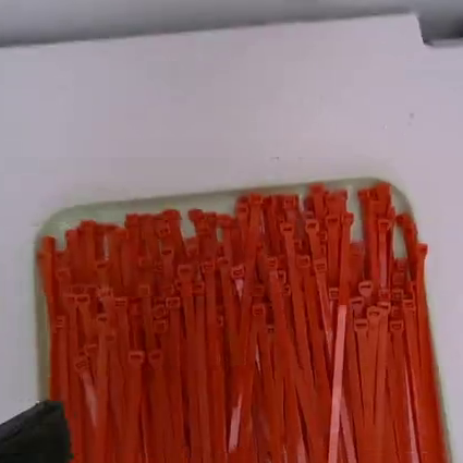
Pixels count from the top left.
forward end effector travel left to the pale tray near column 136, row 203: 0.214 metres
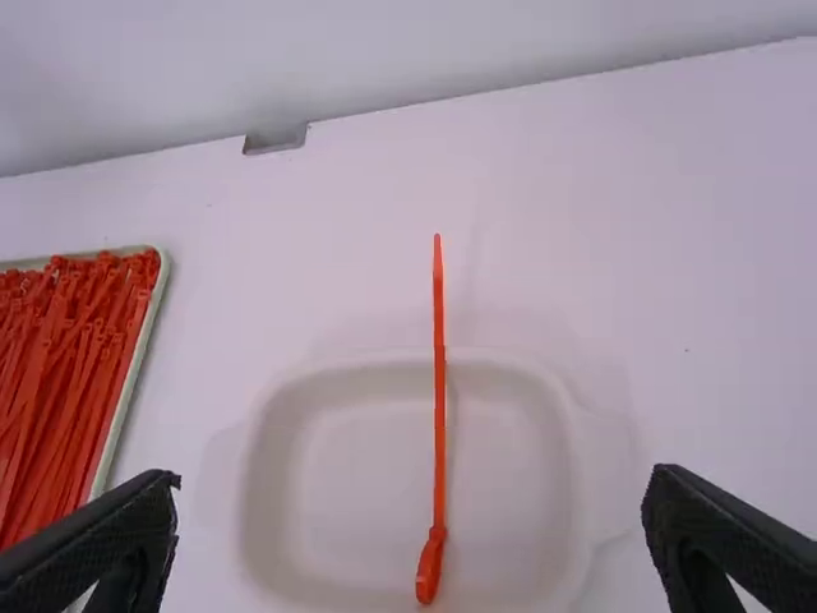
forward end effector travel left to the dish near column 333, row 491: 0.159 metres
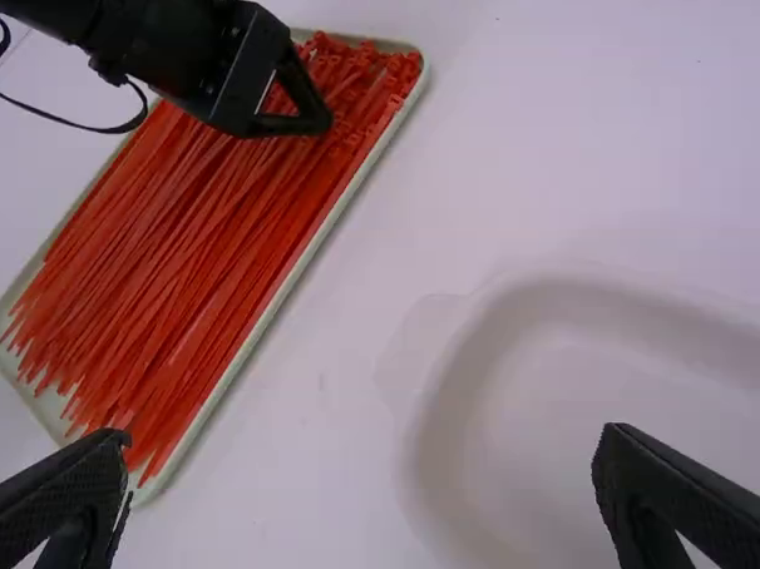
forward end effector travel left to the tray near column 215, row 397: 0.166 metres
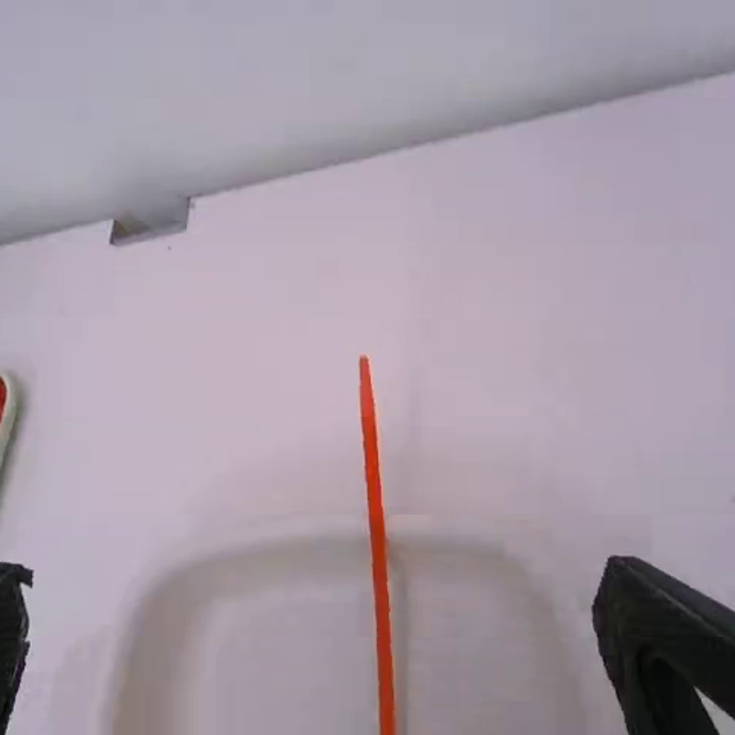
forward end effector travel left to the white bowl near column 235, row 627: 0.132 metres
